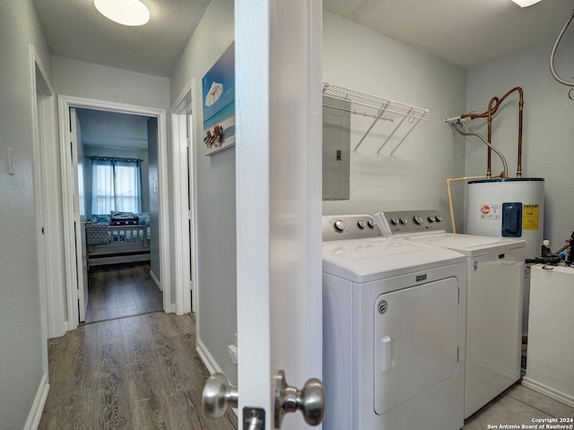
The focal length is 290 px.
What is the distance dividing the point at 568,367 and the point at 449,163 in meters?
1.63

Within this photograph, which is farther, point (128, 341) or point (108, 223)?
point (108, 223)

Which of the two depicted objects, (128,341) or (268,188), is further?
(128,341)

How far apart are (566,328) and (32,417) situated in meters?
2.88

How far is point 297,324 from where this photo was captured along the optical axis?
2.15 feet

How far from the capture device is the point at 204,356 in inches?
81.9

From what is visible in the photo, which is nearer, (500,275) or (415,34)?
(500,275)

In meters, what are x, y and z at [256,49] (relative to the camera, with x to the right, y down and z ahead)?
(-0.04, -0.20, 0.34)

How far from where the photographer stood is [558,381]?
163 cm

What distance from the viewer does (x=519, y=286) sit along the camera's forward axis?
64.0 inches

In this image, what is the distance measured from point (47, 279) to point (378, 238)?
2.69m

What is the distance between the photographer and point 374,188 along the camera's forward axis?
2119mm

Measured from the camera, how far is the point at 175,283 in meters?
2.92

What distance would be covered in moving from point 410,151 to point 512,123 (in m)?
0.89

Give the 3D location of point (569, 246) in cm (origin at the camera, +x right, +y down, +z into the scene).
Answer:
(172, 19, 175)

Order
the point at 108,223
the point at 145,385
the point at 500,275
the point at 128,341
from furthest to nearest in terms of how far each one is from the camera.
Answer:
the point at 108,223
the point at 128,341
the point at 145,385
the point at 500,275

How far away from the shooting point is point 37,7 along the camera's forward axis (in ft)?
6.00

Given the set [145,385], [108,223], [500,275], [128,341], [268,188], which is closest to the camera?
[268,188]

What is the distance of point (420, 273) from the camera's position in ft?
3.71

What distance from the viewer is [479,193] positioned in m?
2.14

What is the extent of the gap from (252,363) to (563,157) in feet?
9.16

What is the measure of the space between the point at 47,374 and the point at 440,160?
10.7ft

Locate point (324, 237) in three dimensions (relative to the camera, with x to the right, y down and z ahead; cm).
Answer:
(20, 12, 152)
